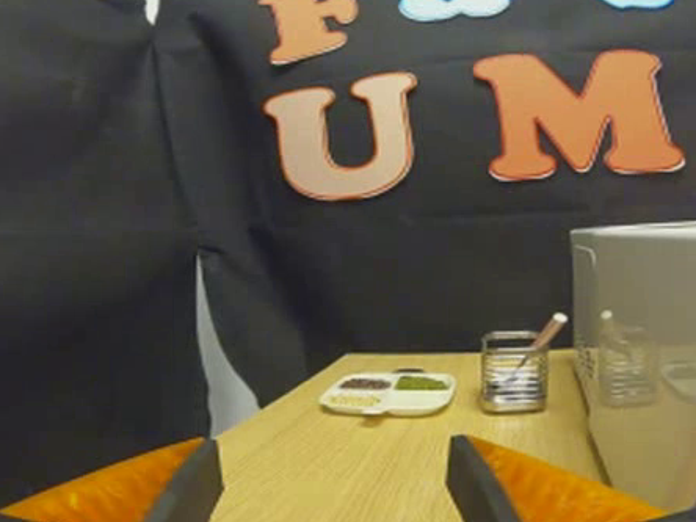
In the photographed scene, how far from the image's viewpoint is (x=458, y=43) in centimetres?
93.8

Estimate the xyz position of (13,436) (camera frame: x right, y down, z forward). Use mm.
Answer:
(-524, 321, 618)

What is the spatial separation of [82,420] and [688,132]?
128.3 cm

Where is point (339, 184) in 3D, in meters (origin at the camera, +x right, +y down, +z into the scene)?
(-0.017, -0.178, 1.011)

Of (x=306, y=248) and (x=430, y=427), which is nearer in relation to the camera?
(x=430, y=427)

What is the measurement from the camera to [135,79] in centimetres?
110.3

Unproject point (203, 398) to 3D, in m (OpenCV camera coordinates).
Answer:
(-0.332, 0.365, 1.085)

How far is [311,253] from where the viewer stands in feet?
3.439

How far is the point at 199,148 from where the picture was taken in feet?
3.715

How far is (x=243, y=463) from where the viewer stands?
0.441 meters

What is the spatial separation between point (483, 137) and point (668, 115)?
0.388 metres

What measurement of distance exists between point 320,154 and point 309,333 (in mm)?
451

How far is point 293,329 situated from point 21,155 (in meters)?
0.722

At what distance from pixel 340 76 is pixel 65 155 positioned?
0.606 m

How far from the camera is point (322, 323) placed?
108.8 cm

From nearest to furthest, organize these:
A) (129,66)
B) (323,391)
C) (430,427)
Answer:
(430,427), (323,391), (129,66)

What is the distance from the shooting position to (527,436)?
0.465 meters

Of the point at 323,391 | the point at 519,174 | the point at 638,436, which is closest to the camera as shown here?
the point at 638,436

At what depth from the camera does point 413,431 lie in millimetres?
515

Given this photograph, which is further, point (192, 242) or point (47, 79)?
point (192, 242)

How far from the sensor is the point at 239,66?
111.4 centimetres

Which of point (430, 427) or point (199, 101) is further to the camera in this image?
point (199, 101)

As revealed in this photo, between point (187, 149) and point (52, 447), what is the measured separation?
2.656 feet
